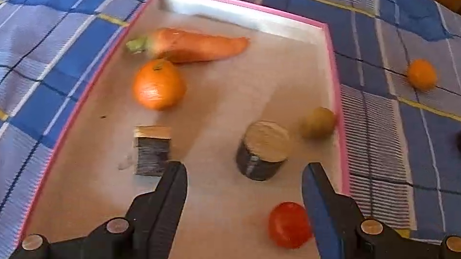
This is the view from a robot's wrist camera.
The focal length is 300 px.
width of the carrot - 27 millimeters
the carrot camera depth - 243 millimeters
